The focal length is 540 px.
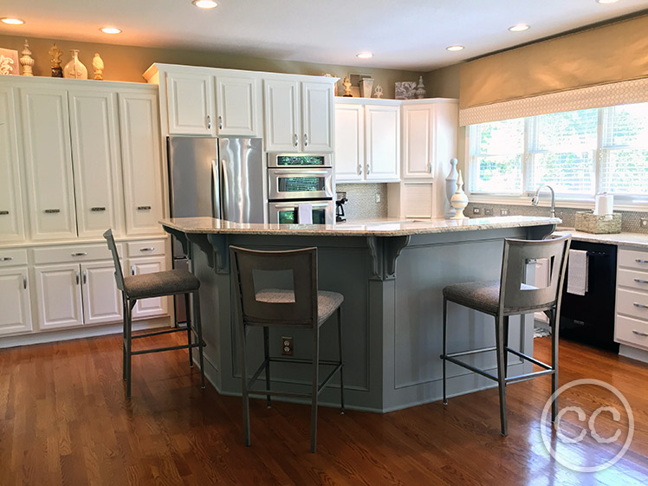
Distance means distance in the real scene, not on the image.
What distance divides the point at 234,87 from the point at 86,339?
2.60 metres

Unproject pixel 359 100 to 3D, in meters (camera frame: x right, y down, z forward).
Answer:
(0.39, -1.55, 5.84)

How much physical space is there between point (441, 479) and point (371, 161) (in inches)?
161

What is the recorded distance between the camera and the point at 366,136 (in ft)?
19.4

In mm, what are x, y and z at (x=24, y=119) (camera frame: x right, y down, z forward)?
(-2399, -993, 4297)

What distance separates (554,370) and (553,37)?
10.9 ft

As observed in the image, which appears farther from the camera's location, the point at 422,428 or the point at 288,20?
the point at 288,20

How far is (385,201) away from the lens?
21.2 feet

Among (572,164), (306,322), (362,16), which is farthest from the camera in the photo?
(572,164)

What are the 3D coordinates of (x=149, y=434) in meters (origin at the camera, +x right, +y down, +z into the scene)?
(-0.92, 1.01, 2.82)

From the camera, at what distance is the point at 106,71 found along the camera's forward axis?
4934 millimetres

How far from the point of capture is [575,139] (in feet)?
16.1

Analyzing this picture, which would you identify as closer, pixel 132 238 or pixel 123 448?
pixel 123 448

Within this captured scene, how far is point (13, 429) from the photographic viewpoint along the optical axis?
2.91 meters

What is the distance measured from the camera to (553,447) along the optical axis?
8.55 ft

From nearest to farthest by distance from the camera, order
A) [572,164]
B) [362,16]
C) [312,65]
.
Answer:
[362,16] → [572,164] → [312,65]

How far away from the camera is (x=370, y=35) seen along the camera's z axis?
4.74 meters

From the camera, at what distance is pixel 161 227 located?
4867mm

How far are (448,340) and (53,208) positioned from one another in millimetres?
3368

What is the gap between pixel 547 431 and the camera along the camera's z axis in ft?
9.11

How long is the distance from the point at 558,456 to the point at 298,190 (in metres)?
3.44

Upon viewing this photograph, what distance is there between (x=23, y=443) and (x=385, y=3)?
3.58m

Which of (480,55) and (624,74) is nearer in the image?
(624,74)
